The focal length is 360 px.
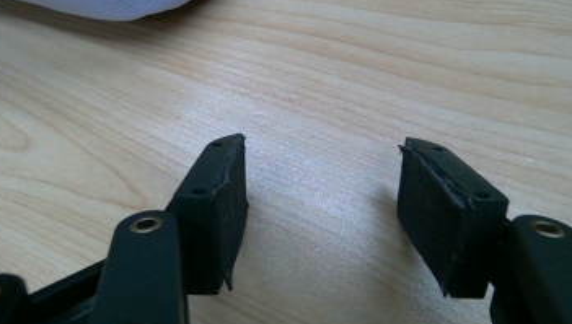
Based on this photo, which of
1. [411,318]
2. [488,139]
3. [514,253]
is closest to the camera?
[514,253]

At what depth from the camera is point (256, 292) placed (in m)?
0.097

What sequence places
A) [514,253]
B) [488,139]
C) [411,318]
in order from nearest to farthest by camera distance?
[514,253] → [411,318] → [488,139]

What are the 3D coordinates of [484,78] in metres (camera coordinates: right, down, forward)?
(0.076, -0.032, 0.131)

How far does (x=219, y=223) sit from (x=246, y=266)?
0.037 meters

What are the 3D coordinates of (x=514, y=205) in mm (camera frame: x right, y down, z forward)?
(70, 14, 107)

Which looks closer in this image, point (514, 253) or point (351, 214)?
point (514, 253)

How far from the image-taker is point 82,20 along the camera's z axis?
0.150 m

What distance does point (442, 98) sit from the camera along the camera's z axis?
0.127 metres

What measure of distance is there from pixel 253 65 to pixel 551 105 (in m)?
0.111

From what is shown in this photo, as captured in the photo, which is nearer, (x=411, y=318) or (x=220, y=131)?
(x=411, y=318)

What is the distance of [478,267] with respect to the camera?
0.228 feet

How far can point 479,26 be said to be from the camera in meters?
0.145

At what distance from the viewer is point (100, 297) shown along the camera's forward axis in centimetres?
5.0

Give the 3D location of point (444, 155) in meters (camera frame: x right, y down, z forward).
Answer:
(0.037, -0.002, 0.081)

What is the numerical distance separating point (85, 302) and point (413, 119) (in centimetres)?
10.7

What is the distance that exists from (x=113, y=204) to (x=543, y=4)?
0.192 m

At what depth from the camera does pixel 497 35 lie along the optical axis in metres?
0.143

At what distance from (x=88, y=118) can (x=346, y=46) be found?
99 mm

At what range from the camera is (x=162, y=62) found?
5.39 inches

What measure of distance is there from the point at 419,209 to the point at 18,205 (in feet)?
0.379

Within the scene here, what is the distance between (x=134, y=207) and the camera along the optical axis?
10.8cm

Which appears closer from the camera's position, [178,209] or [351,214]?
[178,209]
